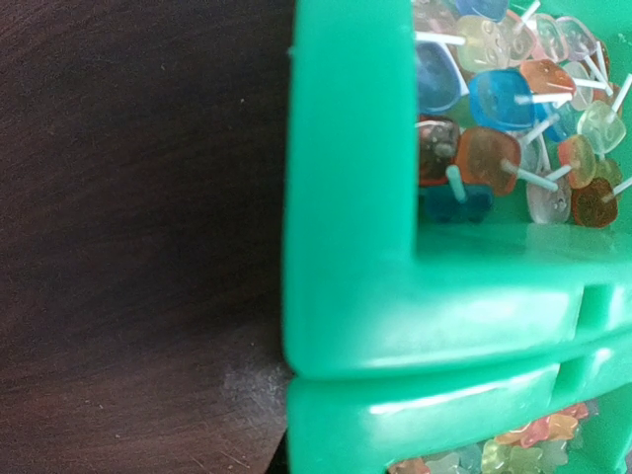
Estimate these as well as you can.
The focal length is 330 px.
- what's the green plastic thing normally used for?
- It's used for holding and sorting small items.
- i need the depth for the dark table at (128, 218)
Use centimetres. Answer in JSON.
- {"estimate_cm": 13.7}
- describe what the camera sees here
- Green plastic bins holding small translucent lollipop-shaped and gummy-bear-like pieces, next to a bare dark wood-grain surface.
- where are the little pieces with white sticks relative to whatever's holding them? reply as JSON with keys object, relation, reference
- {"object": "lollipop-shaped pieces", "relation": "in", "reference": "green plastic bin"}
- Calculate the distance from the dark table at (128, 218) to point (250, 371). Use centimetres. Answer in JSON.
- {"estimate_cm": 9.4}
